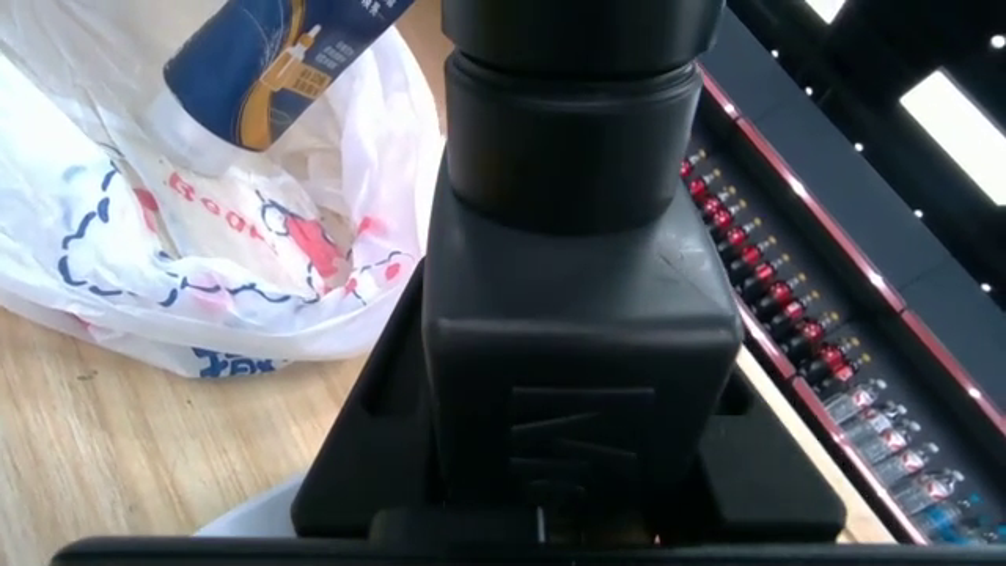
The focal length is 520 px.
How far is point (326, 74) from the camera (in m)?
0.26
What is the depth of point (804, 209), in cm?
157.5
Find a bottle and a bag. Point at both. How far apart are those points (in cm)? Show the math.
Bottle: at (928, 489), depth ~ 146.9 cm
Bag: at (228, 275), depth ~ 16.2 cm
Offset in the image plane ~ 145.2 cm
Depth offset = 146.9 - 16.2 = 130.7 cm
Distance = sqrt(offset in the image plane**2 + depth offset**2) = sqrt(145.2**2 + 130.7**2) = 195.4 cm
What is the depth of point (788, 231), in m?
1.64
